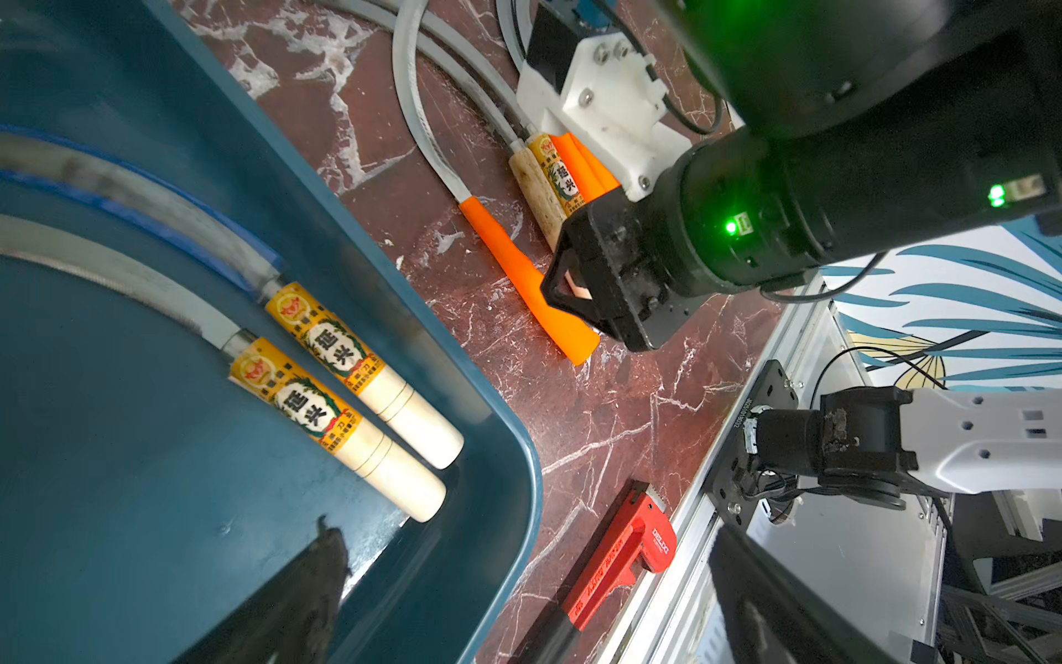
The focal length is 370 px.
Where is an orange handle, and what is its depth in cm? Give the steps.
Position in the image: (577, 340)
Endpoints: (459, 206), (590, 355)
Span in pixels = sqrt((590 - 459)^2 + (355 - 206)^2) = 198 px
Physical span ≈ 14.8 cm
Depth = focal length * physical span / span in pixels = 370 * 14.8 / 198 = 27.7 cm
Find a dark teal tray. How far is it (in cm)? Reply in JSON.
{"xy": [167, 492], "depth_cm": 17.0}
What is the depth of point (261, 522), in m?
0.186
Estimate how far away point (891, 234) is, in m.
0.108
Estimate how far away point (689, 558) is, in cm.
34.8
